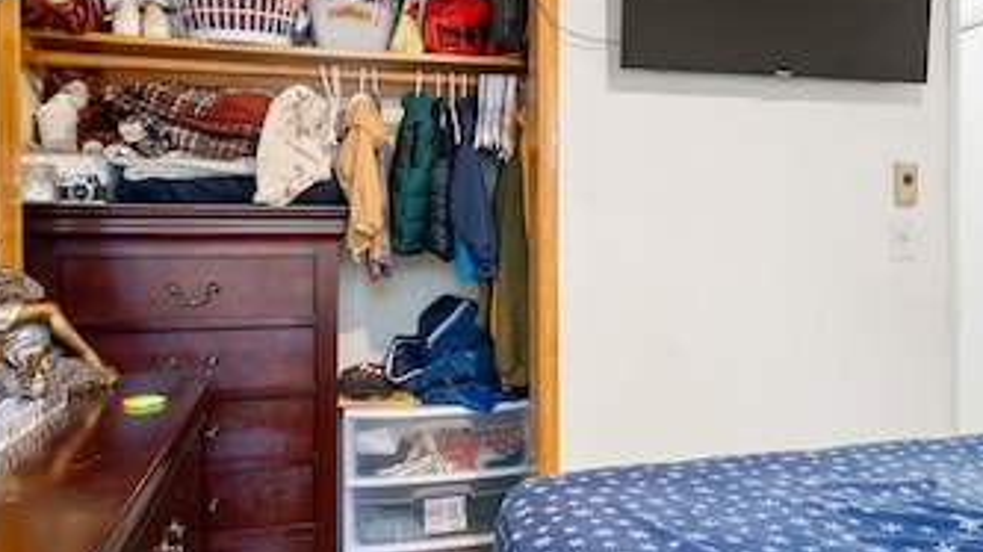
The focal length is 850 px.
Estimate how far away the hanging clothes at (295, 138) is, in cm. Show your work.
Endpoints: (298, 84), (285, 206)
Real size ≈ 35.0 cm
Size in the image = √((298 − 285)² + (206 − 84)²) = 123 px
Depth = focal length × real size / size in the image = 850 × 35.0 / 123 = 241.9 cm
